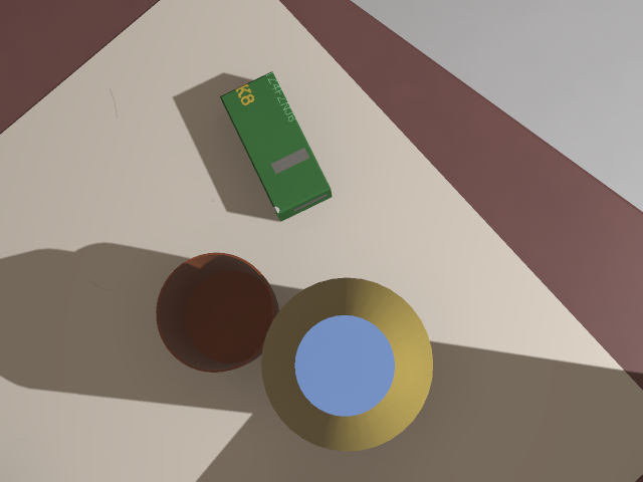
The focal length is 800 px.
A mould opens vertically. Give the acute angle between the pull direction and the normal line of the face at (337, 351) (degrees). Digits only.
0
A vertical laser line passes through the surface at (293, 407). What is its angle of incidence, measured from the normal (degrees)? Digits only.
60
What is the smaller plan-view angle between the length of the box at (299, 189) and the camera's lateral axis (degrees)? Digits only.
64
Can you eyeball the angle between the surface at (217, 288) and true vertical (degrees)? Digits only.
90
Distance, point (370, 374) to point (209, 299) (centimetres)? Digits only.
17.7
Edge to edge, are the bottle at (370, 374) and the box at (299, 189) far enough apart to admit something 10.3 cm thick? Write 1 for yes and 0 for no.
0
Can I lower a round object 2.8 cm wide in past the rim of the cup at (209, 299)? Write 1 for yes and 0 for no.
1
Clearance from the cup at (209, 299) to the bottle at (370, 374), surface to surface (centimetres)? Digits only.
0.5
